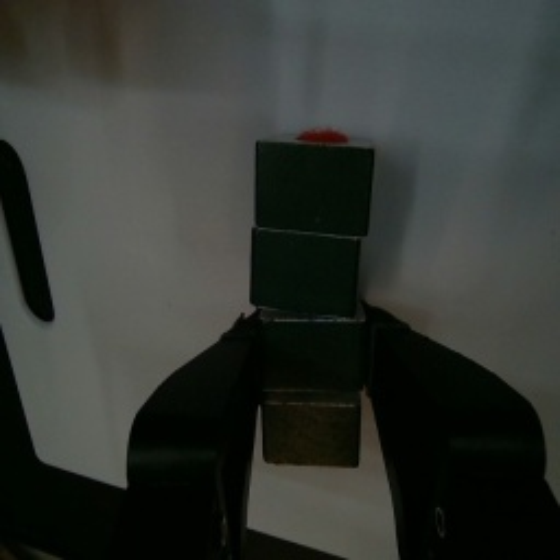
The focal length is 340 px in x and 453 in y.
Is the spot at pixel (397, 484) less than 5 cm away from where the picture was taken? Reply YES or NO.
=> NO
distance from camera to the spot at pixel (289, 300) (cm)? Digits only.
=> 12.1
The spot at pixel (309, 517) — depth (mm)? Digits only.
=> 213
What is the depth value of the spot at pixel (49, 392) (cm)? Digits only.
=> 24.2
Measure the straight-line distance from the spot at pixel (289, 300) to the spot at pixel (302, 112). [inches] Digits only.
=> 2.5
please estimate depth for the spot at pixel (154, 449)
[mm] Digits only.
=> 70
